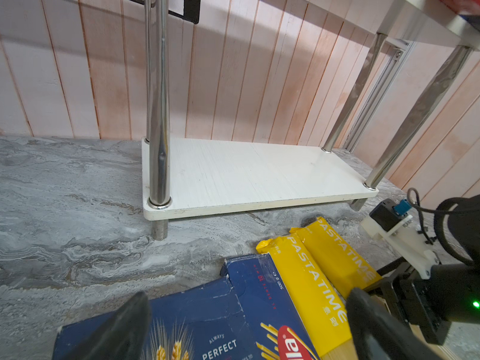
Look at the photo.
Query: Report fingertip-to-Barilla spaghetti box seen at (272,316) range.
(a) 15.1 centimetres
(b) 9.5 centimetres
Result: a
